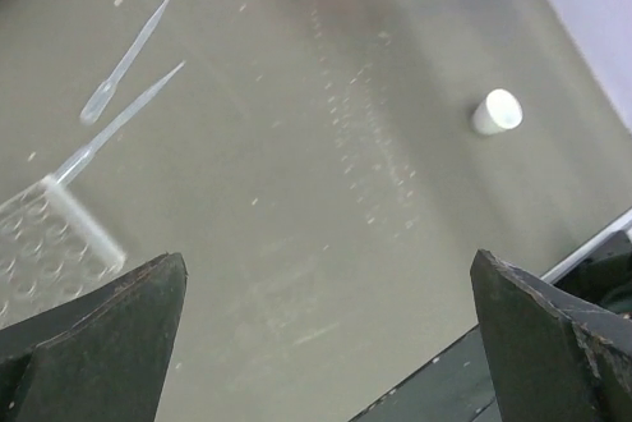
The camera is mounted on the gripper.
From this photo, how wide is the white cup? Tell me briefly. 5.3 cm wide.
